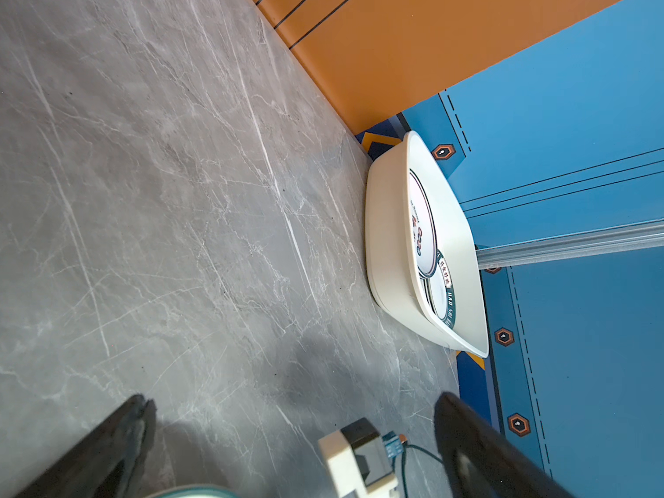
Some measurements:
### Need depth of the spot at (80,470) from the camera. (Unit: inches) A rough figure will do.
I'd estimate 2 inches.

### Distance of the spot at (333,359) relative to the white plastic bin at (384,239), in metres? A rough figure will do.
Roughly 0.19 metres in a straight line.

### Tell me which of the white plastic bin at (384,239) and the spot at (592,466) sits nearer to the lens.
The white plastic bin at (384,239), by the look of it.

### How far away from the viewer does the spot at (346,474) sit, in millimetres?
Its depth is about 219 millimetres.

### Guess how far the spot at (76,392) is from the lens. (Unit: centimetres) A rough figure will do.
Around 16 centimetres.

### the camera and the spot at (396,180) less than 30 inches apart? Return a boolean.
true

